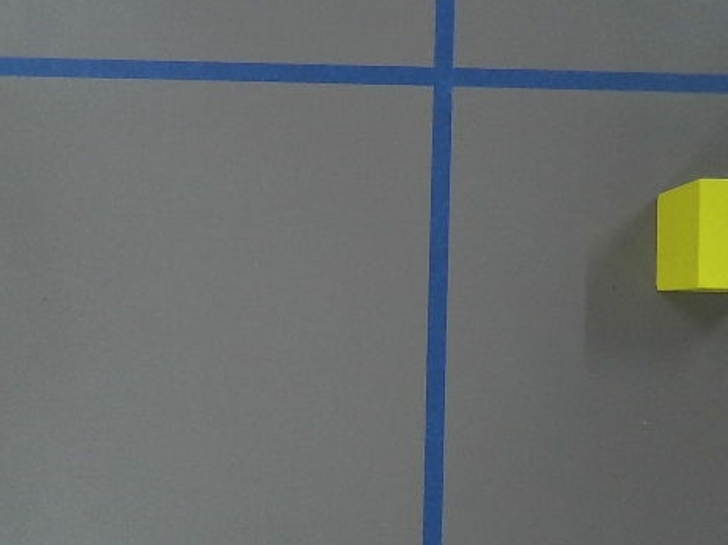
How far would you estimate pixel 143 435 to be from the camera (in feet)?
1.233

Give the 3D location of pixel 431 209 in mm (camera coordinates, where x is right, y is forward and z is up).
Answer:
(35, 383, 33)

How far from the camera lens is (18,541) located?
1.221ft

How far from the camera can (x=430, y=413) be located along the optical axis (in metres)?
0.379

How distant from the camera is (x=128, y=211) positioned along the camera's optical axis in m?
0.380

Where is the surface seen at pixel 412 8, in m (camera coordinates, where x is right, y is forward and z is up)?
(0.025, 0.386, 0.139)

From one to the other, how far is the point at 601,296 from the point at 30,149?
308mm

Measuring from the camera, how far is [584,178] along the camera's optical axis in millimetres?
385

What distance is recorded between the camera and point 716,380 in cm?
38.2

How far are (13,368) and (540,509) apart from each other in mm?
284

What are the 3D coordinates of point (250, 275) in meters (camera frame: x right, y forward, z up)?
(-0.059, 0.380, -0.002)

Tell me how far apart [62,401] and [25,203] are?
10.5 centimetres

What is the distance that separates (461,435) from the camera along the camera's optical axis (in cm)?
37.9

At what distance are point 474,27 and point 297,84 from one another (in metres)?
0.097

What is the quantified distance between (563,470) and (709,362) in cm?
9.5

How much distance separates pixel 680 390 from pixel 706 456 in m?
0.037

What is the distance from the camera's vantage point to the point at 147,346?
37.8 centimetres

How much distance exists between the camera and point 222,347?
378 millimetres
